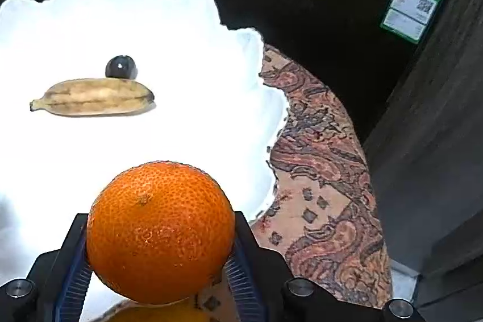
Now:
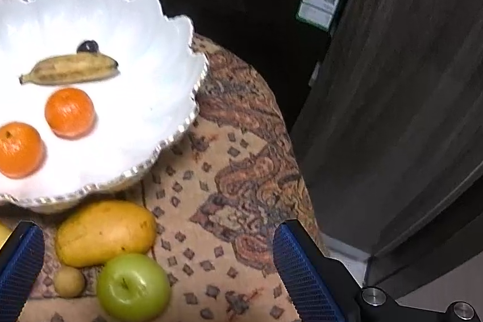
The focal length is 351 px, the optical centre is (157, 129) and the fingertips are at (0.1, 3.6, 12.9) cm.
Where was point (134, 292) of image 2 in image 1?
out of view
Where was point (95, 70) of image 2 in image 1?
[122, 100]
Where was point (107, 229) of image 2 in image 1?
out of view
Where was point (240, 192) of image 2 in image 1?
[315, 274]
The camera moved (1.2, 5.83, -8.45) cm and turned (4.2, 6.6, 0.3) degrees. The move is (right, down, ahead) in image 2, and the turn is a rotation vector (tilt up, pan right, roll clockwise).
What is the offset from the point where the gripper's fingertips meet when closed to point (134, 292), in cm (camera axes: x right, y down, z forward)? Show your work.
In image 1: out of view, so can't triangulate
Depth ~ 20.4 cm
Right of the camera ~ -1.5 cm
Down from the camera ~ 10.3 cm
Offset = (right, down, depth) - fingertips = (-1.5, 10.3, 20.4) - (0.1, 3.6, 12.9) = (-1.6, 6.7, 7.5) cm
Between the fingers? no
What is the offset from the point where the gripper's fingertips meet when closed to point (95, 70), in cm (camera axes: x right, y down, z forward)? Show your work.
In image 1: (122, 100)
Lens distortion: small
Without the rotation = (122, 100) rotated by (-4.2, -6.6, -0.3) degrees = (81, 126)
Shift in y = 126 - 70 = 56 px
Pixels from centre = 126 - 129 = -3 px
Depth = (focal length * move down - pixels from centre * move ahead) / shift = (351 * 5.83 - (-3) * (-8.45)) / 56 = (2046.33 - 25.35) / 56 = 2020.98 / 56 = 36.1 cm
Right of the camera ~ -6.5 cm
Down from the camera ~ -6.2 cm
Offset = (right, down, depth) - fingertips = (-6.5, -6.2, 36.1) - (0.1, 3.6, 12.9) = (-6.6, -9.8, 23.2) cm
Between the fingers? no
